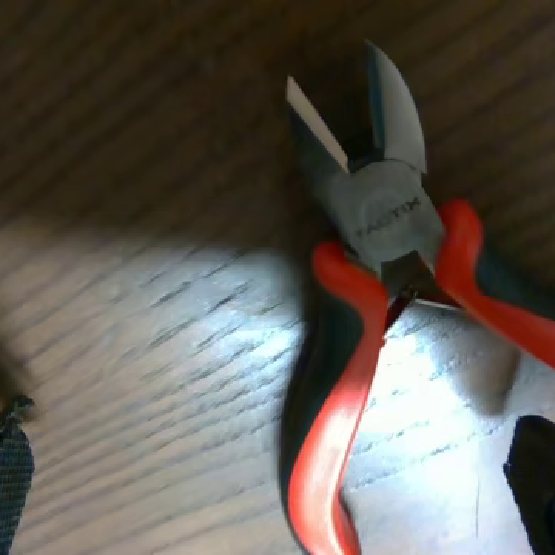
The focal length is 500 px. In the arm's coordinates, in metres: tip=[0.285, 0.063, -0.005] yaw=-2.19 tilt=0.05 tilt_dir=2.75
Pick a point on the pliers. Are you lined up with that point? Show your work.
Pliers: pixel (390, 224)
Where the gripper would land: (264, 420)
Offset right in the image: about 0.019 m
Offset up in the image: about 0.048 m
Image right, in the arm's axes = (cos(yaw), sin(yaw)) = (cos(-2.19), sin(-2.19)) = (-0.580, -0.814)
Image up, in the arm's axes = (-sin(yaw), cos(yaw)) = (0.814, -0.580)
Move = offset right * image right + offset up * image up = 0.019 * (-0.580, -0.814) + 0.048 * (0.814, -0.580) = (0.028, -0.043) m
Goal = tip + move = (0.285, 0.063) + (0.028, -0.043) = (0.313, 0.020) m
Distance to move = sqrt(0.028^2 + (-0.043)^2) = 0.051 m
Lined up (within 0.02 m)? 0.051 >= 0.02, so no
